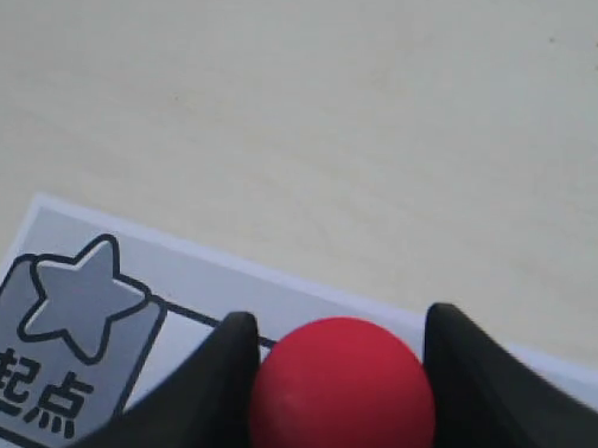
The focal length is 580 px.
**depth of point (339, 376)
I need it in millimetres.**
Around 103 mm.

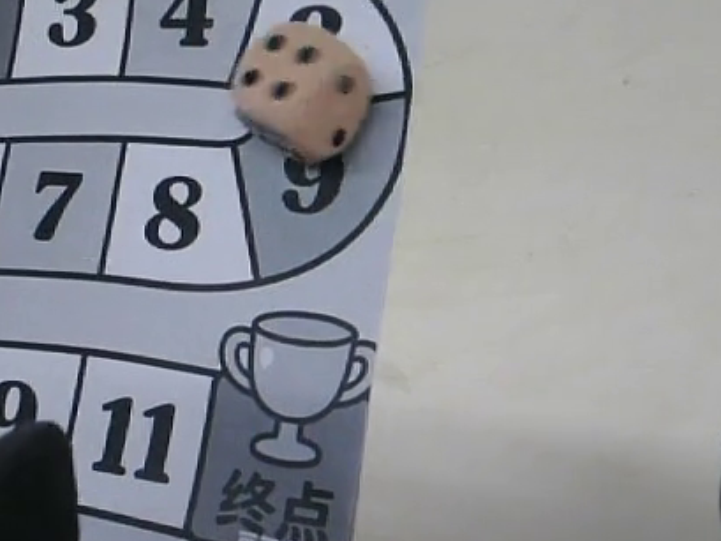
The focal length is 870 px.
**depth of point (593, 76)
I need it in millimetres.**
Around 236 mm.

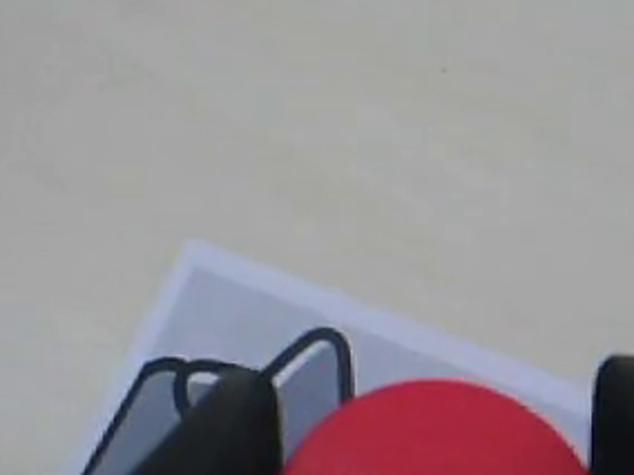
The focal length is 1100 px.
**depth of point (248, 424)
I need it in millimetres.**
Around 103 mm.

